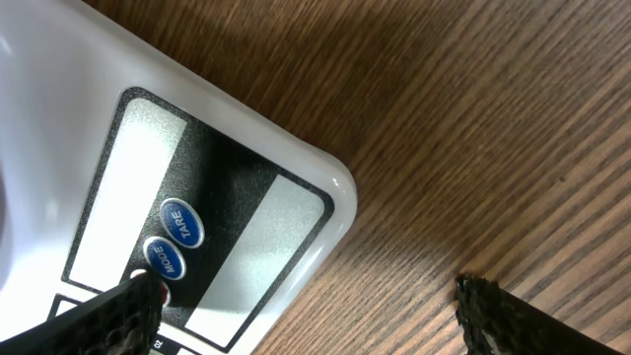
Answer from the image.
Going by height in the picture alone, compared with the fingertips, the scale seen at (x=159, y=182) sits higher.
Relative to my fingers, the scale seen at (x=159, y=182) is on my left.
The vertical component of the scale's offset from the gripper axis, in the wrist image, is 4 cm up.
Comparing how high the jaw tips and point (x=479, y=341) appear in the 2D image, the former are higher.
